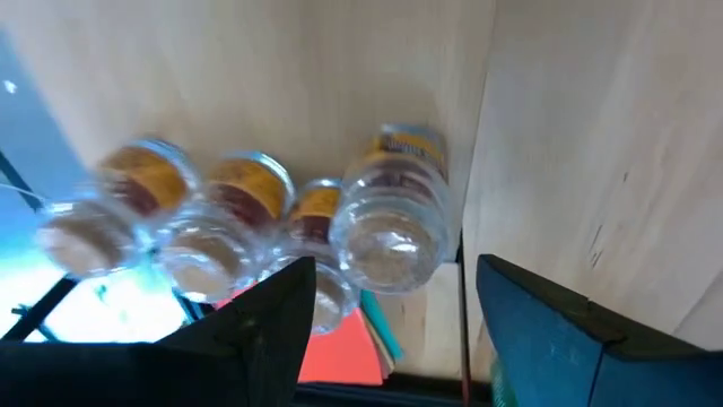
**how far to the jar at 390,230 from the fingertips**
Around 1.3 centimetres

